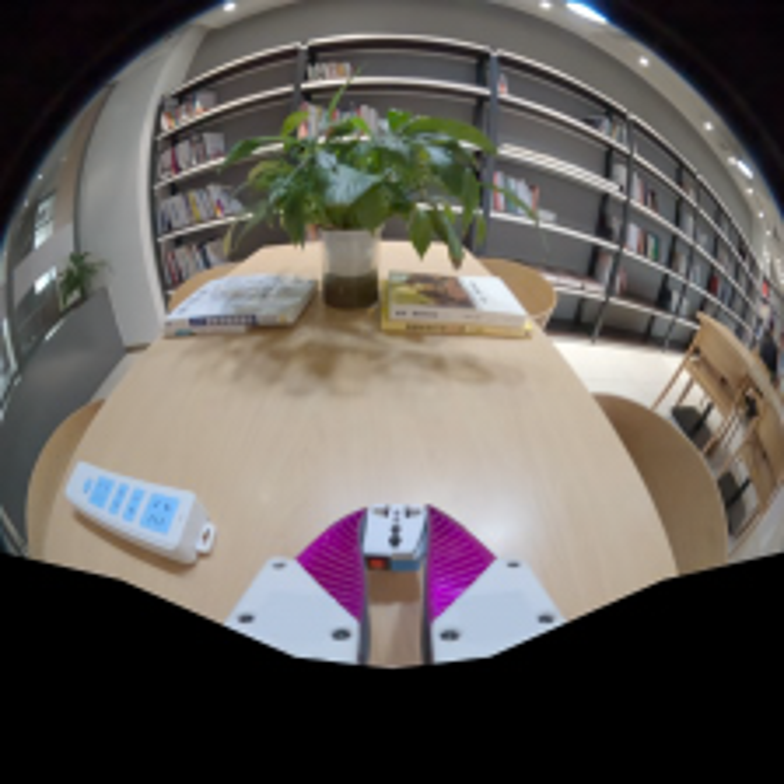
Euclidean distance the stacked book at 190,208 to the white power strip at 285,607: 221.9cm
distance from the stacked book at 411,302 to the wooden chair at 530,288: 52.9cm
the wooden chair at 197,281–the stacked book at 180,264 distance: 140.9cm
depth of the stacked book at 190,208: 137.4cm
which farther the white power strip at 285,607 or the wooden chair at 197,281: the wooden chair
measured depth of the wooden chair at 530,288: 76.6cm
